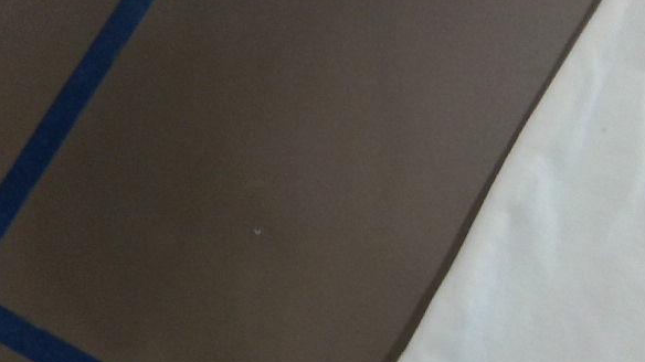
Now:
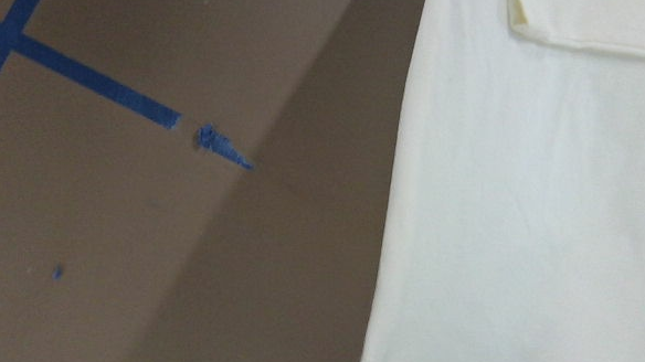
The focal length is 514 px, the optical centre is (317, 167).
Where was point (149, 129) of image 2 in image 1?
out of view
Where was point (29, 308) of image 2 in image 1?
out of view
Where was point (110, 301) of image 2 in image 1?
out of view
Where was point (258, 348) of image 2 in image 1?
out of view
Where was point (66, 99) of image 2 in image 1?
out of view
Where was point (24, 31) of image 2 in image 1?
out of view
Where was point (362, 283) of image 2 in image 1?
out of view
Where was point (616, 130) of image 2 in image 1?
out of view
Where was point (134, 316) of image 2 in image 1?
out of view
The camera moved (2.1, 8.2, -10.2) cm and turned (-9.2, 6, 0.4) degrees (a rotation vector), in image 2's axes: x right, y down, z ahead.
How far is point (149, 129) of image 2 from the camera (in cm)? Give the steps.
In image 1: out of view, so can't triangulate
Depth by eye ~ 26.9 cm
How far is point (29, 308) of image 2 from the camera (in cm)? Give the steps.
In image 1: out of view, so can't triangulate
Depth by eye ~ 26.2 cm
